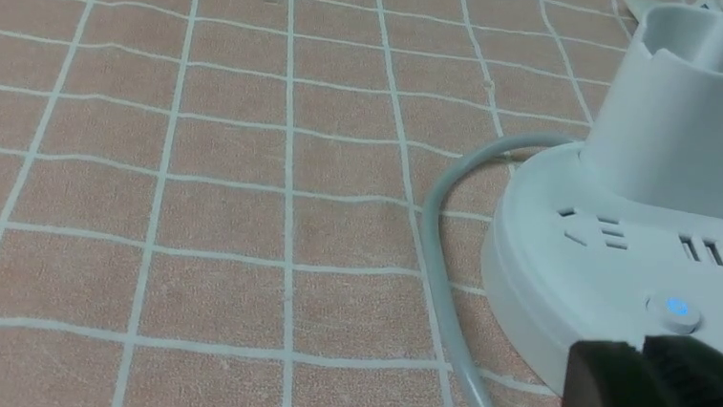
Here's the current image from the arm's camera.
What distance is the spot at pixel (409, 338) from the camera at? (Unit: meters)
0.294
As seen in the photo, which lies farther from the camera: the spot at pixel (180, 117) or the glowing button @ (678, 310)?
spot at pixel (180, 117)
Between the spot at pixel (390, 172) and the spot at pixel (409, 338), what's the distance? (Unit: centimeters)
9.1
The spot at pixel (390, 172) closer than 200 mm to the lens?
no
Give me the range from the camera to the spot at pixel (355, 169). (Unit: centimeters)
36.1
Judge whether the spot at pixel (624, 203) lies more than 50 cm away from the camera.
no
